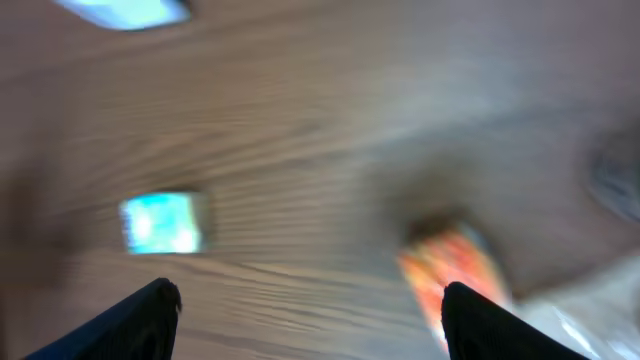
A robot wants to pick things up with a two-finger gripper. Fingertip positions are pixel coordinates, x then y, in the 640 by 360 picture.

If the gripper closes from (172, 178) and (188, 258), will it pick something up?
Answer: Yes

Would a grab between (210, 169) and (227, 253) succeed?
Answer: No

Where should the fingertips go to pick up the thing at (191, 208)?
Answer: [[172, 180], [179, 256]]

